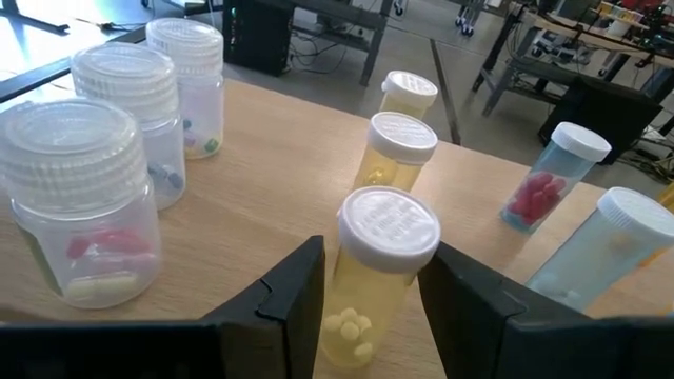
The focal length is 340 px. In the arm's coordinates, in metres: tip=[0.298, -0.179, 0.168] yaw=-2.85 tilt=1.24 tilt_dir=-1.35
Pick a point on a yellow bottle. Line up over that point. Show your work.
Yellow bottle: pixel (376, 276)
Going straight down, the gripper lands at: (376, 247)
Error right in the image: about -0.006 m
Error up in the image: about -0.024 m
Image right, in the arm's axes = (cos(yaw), sin(yaw)) = (cos(-2.85), sin(-2.85)) = (-0.958, -0.287)
Image up, in the arm's axes = (-sin(yaw), cos(yaw)) = (0.287, -0.958)
Move = error right * image right + error up * image up = -0.006 * (-0.958, -0.287) + (-0.024) * (0.287, -0.958) = (-0.001, 0.025) m
Target = tip + move = (0.298, -0.179) + (-0.001, 0.025) = (0.297, -0.154) m
Distance to move = sqrt((-0.001)^2 + 0.025^2) = 0.025 m
Lined up to begin with (within 0.02 m)? 0.025 >= 0.02, so no
